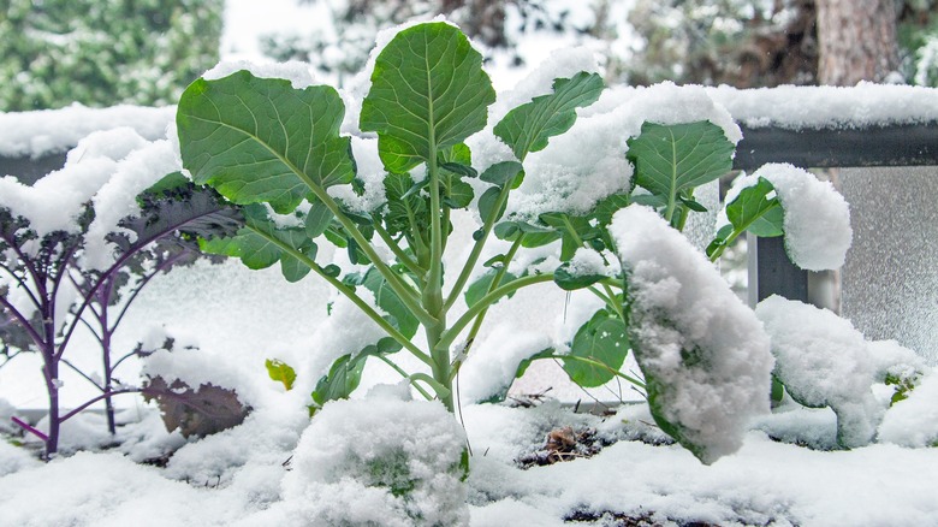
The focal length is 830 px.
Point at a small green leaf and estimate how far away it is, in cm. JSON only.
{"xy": [425, 95], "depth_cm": 66.4}
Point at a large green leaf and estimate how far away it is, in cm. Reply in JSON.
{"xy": [263, 138], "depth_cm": 67.0}
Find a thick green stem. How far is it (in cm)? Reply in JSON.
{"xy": [349, 295], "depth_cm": 76.9}
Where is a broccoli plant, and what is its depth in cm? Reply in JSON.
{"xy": [441, 181], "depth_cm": 77.7}
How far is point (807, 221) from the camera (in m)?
0.838
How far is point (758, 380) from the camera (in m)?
0.559
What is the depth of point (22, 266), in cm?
84.7
